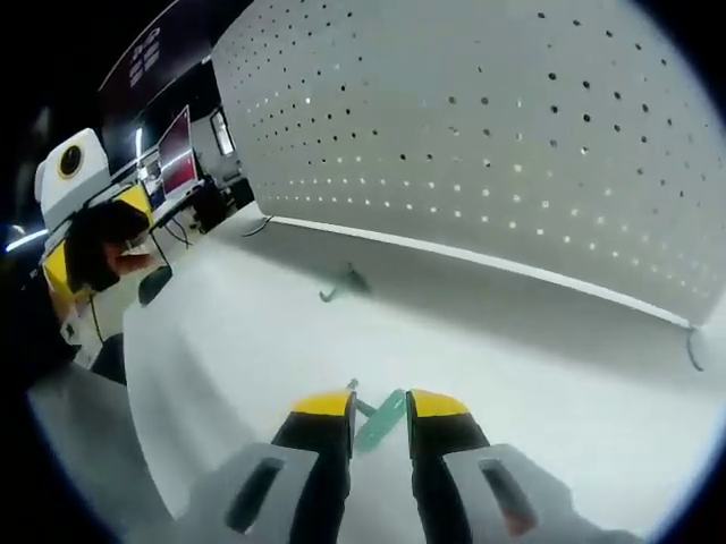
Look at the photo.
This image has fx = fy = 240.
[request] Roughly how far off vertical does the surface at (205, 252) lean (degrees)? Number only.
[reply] 90
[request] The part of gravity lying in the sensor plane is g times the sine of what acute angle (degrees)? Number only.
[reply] 51
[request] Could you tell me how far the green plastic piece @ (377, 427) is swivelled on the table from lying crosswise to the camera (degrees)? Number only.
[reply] 47
